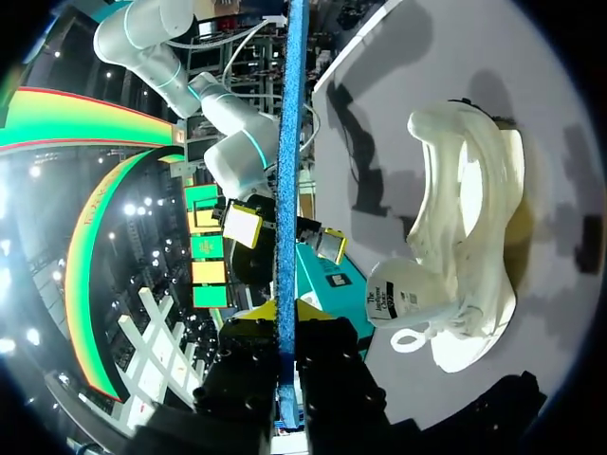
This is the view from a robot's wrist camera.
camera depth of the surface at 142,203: 4655 mm
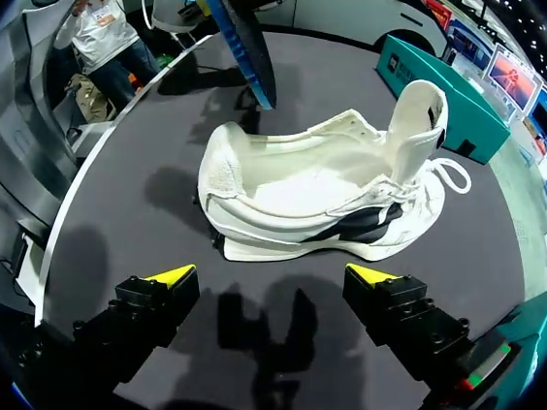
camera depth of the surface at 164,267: 190 mm
